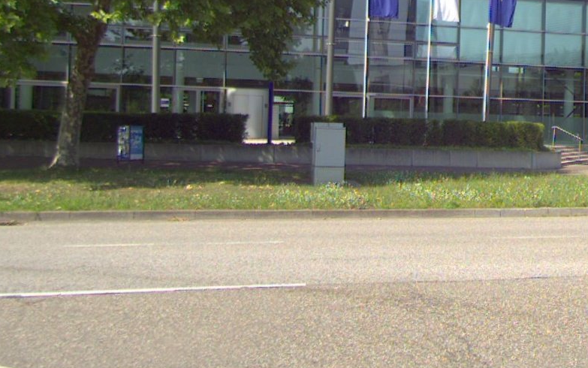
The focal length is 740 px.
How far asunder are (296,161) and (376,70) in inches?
1005

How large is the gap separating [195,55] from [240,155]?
67.6 feet

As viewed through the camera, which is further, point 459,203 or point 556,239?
point 459,203

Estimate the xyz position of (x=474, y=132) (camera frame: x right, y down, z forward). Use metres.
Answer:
(7.30, -1.95, 29.18)

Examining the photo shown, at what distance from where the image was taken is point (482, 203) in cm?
1360

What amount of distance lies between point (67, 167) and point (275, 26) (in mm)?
6342

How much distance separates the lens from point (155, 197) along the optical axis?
13801mm

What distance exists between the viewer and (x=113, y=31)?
4650 centimetres

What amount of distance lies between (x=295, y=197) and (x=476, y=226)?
398cm

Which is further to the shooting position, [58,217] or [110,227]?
[58,217]

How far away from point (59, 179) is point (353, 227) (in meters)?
8.40

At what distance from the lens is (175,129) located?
28.8 metres

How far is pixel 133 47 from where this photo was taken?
46763 mm

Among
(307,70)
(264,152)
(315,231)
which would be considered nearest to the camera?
(315,231)

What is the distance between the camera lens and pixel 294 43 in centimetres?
4689

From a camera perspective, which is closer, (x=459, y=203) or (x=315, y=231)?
(x=315, y=231)

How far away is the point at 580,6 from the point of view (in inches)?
1619

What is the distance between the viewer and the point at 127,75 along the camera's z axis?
42.3 m

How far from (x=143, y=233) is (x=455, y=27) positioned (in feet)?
110

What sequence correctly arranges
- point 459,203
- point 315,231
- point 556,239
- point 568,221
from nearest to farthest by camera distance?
point 556,239, point 315,231, point 568,221, point 459,203

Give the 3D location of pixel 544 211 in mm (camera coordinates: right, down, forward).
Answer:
(4568, 521, 13087)

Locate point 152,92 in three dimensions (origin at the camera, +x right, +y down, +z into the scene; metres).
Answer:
(-6.22, -4.01, 34.95)

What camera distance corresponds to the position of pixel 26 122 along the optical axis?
92.2ft
